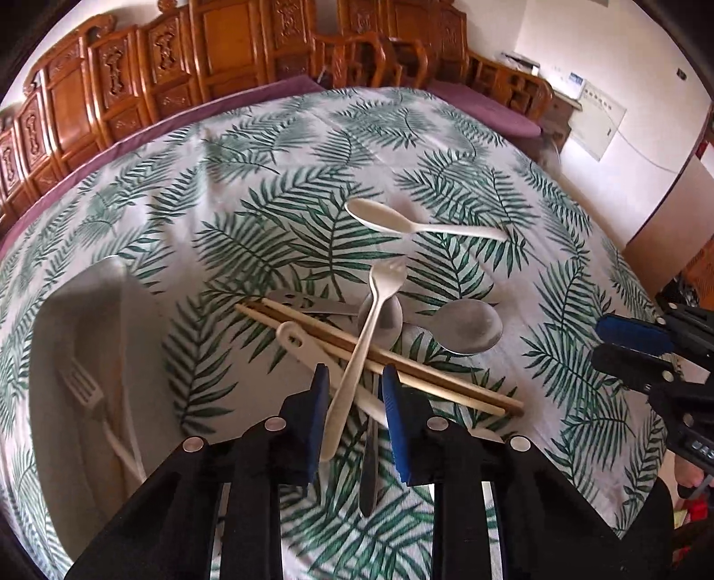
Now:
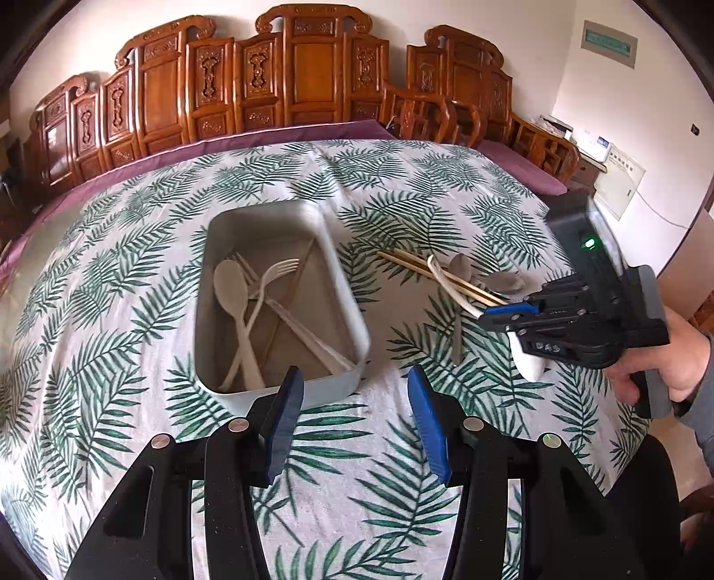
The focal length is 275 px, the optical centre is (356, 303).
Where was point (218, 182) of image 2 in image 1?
[88, 215]
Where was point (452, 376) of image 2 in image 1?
[357, 531]
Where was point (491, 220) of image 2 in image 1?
[447, 191]
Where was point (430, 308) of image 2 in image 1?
hidden
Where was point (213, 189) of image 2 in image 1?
[81, 228]
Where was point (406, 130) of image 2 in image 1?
[339, 81]
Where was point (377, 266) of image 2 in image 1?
[234, 337]
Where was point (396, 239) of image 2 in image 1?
[273, 268]
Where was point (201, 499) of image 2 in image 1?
out of view
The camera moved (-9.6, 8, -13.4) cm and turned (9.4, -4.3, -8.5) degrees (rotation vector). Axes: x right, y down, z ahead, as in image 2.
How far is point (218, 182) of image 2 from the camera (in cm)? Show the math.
In image 1: (88, 215)
Lens distortion: too large to triangulate
Estimated depth ~ 41.4 cm
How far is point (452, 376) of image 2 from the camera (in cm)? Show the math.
In image 1: (357, 531)
Lens distortion: too large to triangulate
Estimated depth ~ 22.8 cm
